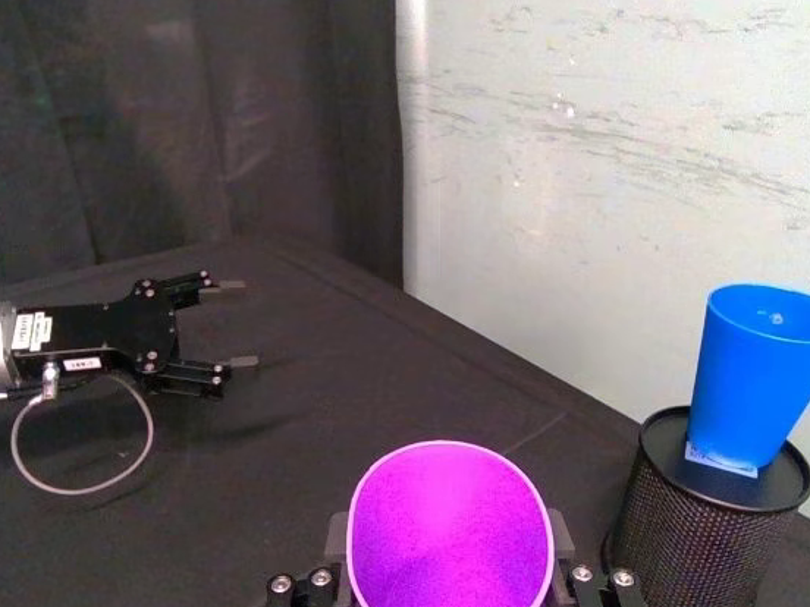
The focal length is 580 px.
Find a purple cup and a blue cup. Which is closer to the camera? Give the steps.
Purple cup: pixel (449, 534), depth: about 17.0 cm
Blue cup: pixel (775, 340), depth: about 25.3 cm
Depths: 17.0 < 25.3
Closer: purple cup
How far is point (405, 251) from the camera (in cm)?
116.6
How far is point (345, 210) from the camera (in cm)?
98.0
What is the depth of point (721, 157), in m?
0.618
